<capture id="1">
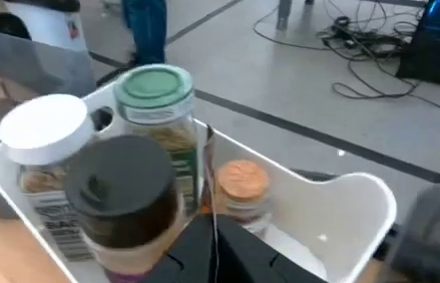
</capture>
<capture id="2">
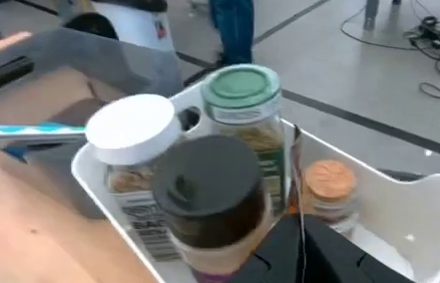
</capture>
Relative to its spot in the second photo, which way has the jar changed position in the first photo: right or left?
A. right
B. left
B
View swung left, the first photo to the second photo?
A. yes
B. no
A
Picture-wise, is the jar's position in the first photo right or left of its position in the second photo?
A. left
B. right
A
